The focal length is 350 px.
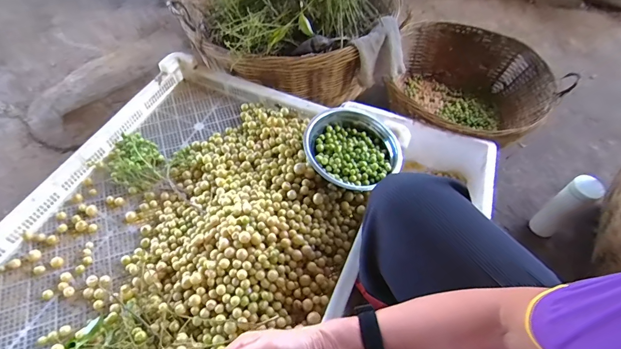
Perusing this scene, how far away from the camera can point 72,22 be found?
1.430 m

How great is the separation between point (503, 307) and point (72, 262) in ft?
2.113

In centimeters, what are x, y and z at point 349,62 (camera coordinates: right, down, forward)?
(9.0, -25.7, 81.2)

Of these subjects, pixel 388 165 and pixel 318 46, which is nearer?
pixel 388 165

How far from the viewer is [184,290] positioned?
0.548 metres

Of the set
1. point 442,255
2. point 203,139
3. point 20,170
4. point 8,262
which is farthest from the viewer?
point 20,170

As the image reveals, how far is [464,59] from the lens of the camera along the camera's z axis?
3.866 ft

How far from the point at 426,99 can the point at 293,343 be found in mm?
976

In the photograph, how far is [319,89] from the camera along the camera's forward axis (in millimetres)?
874

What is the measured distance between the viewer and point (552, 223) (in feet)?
2.786

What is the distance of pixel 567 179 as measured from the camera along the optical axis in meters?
0.963

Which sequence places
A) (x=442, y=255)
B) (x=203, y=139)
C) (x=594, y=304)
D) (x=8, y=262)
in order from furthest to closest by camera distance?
(x=203, y=139) → (x=8, y=262) → (x=442, y=255) → (x=594, y=304)

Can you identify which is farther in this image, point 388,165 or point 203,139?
point 203,139

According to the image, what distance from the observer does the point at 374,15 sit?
0.803m

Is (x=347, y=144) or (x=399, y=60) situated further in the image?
(x=399, y=60)

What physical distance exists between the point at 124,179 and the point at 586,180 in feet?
3.156

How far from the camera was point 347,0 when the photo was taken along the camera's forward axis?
2.564ft

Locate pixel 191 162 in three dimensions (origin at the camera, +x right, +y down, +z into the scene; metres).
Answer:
(-0.235, -0.025, 0.697)

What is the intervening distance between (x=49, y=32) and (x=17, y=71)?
234 mm

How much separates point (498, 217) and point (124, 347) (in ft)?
2.972

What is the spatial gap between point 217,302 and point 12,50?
4.523 feet

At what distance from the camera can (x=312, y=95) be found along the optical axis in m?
0.883

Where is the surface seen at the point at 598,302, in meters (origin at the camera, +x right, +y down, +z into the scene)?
(0.221, 0.098, 0.271)
